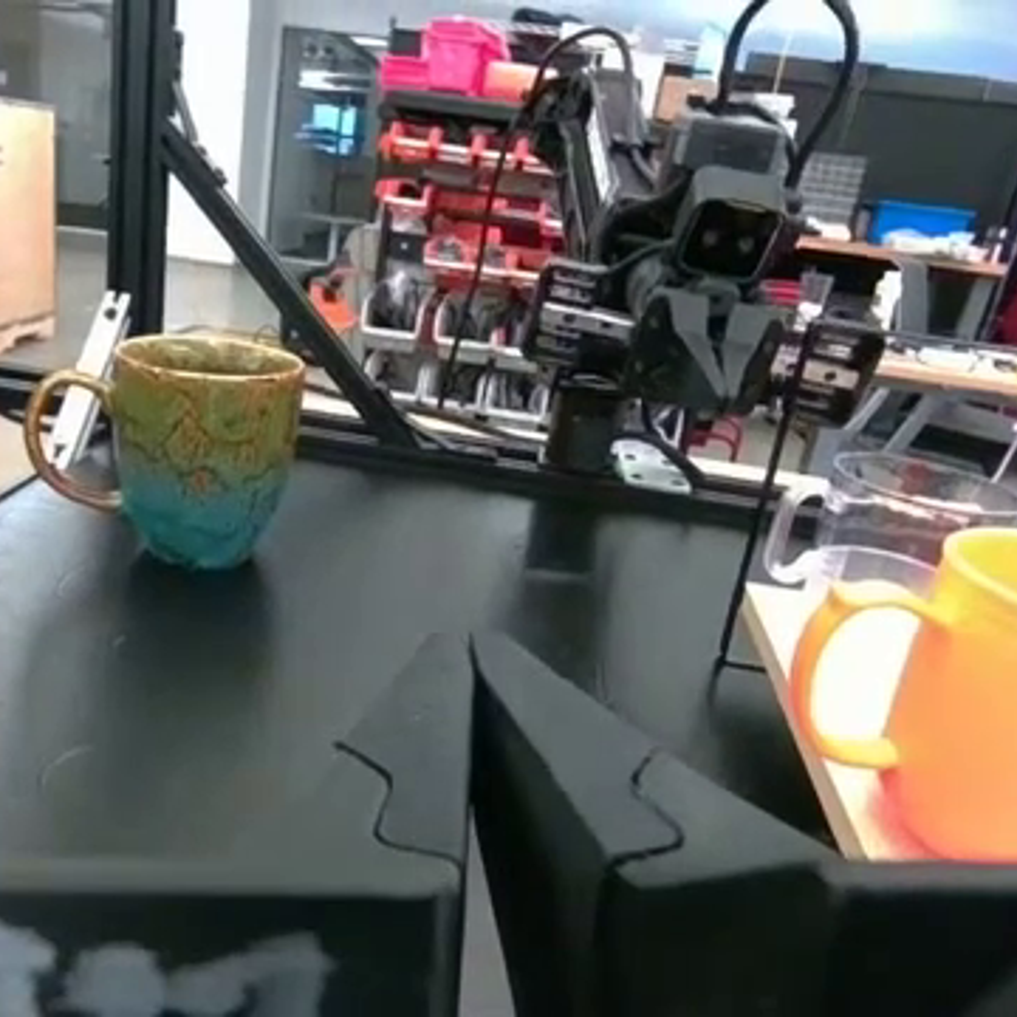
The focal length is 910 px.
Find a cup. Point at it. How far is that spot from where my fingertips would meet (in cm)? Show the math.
Where the fingertips would meet: pixel (464, 663), depth: about 10.9 cm
Cup: pixel (204, 394), depth: about 45.2 cm
Forward = object depth - fingertip depth = 45.2 - 10.9 = 34.3 cm
Right of the fingertips: about -9.6 cm
Down from the fingertips: about -7.5 cm
Distance = sqrt(forward^2 + right^2 + down^2) = sqrt(34.3^2 + (-9.6)^2 + (-7.5)^2) = 36.4 cm
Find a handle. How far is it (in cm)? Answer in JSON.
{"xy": [103, 498], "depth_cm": 50.9}
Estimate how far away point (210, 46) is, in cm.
482.7
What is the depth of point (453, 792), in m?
0.066
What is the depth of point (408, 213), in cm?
231.8
